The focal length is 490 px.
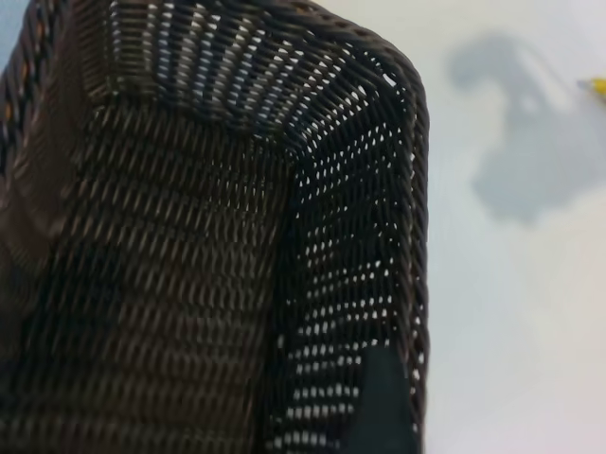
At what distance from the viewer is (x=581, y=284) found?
39.1cm

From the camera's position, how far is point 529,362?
1.139 feet

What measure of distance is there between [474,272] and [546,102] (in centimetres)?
17.7

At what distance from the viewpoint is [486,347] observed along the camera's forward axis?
0.333 meters

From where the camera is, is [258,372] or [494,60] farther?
[494,60]

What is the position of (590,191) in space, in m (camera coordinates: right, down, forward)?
(0.239, -0.019, 0.418)

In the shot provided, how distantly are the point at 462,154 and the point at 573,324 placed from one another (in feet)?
0.515

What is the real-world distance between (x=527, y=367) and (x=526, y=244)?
90 mm

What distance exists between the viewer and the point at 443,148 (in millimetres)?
355

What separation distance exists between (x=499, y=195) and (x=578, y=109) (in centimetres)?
13.7

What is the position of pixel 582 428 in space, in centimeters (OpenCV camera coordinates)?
(19.8, 15.5, 35.7)

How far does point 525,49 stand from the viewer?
16.58 inches

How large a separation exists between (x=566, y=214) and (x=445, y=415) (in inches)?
7.86

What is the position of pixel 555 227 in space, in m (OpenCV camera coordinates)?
(0.195, 0.010, 0.391)

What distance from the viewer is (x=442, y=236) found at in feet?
1.111

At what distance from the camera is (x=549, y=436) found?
338 millimetres

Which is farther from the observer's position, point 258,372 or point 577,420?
point 577,420

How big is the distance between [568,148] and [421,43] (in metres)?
0.163

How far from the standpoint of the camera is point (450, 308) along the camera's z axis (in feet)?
1.071

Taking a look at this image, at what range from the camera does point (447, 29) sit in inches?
15.09
